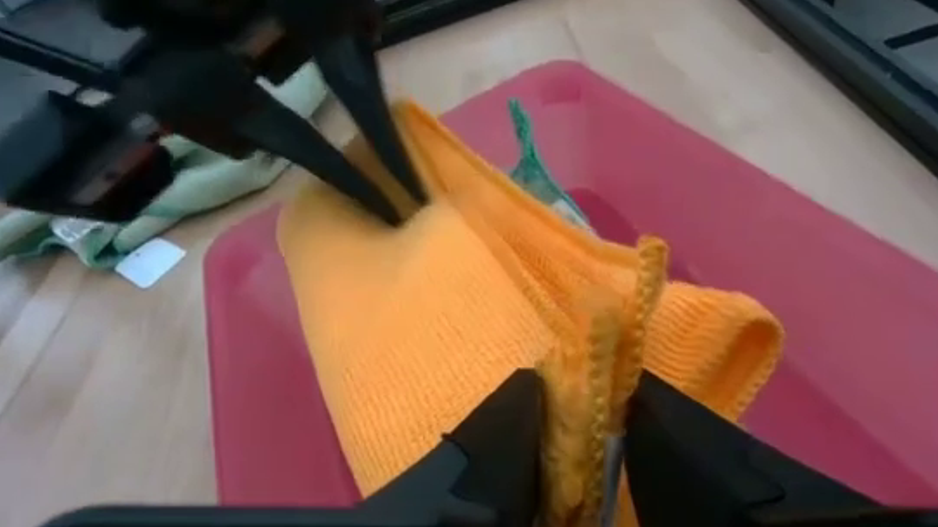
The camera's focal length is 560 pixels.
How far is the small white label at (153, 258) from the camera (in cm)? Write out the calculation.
Real size ≈ 3.6 cm
Endpoints: (128, 279), (172, 243)
Size in pixels = √((172 − 128)² + (279 − 243)²) = 57 px
Distance = focal length × real size / size in pixels = 560 × 3.6 / 57 = 35.4 cm
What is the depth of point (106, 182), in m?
0.189
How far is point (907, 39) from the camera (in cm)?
168.1
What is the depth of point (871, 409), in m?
0.183
